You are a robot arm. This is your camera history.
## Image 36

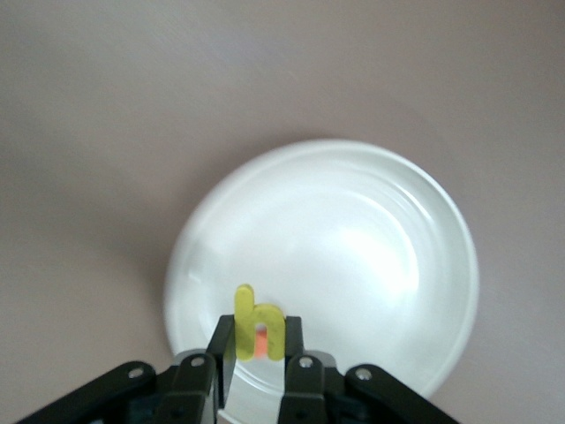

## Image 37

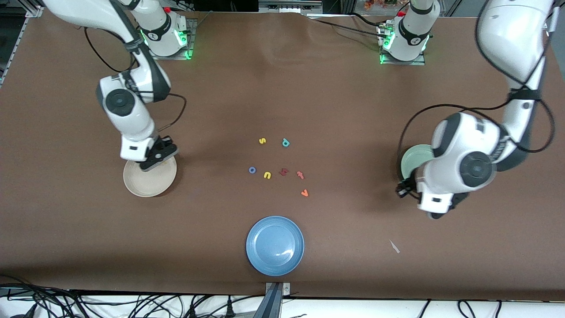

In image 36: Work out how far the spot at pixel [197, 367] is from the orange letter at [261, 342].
41 mm.
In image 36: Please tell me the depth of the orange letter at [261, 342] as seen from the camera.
151 mm.
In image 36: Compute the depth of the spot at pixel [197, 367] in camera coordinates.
114 mm.
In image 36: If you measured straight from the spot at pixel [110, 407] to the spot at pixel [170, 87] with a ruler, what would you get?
170 mm.
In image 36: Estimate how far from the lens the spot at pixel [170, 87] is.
204 mm.
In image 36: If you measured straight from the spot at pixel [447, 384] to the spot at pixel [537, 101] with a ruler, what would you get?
224 mm.
